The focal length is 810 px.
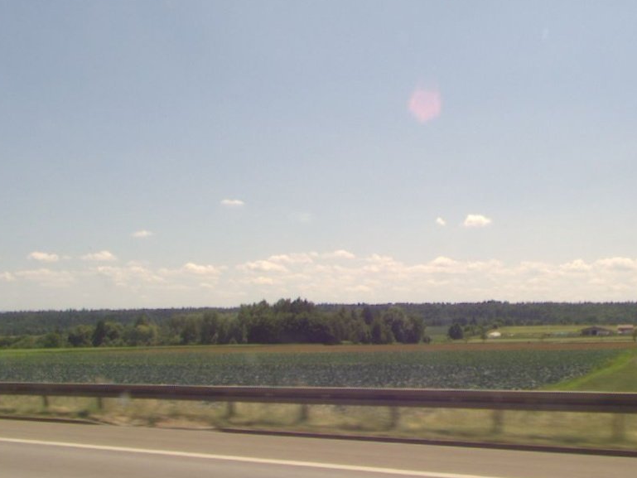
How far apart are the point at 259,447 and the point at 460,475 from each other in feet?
13.7

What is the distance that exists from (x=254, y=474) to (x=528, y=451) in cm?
431

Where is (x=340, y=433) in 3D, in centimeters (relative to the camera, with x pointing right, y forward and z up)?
(39, 1394, -325)

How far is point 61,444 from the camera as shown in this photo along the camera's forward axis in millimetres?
13627

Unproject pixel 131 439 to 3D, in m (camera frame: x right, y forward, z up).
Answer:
(-3.31, 14.40, -3.42)

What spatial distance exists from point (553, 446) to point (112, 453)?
6755 mm

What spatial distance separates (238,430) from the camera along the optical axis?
15160 millimetres

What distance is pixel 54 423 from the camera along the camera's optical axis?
17.8m

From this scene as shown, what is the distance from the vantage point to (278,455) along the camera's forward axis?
11975 millimetres

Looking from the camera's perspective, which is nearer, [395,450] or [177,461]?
[177,461]

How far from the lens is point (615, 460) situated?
10792 mm

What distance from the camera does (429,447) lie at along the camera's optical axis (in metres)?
12.5

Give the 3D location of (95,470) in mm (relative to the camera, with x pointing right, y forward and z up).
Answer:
(-2905, 10576, -2908)

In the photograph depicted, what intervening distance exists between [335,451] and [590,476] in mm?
4201

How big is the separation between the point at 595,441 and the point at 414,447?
9.11ft

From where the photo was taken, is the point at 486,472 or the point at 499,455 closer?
the point at 486,472

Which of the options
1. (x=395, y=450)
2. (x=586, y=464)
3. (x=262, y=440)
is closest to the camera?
(x=586, y=464)

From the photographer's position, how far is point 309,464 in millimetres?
10870

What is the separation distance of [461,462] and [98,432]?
791cm

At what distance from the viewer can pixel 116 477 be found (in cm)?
982

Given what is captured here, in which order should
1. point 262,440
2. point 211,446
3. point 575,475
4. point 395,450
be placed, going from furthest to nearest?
point 262,440
point 211,446
point 395,450
point 575,475

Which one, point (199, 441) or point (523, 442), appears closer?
point (523, 442)

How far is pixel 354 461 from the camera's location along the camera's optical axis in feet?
36.6
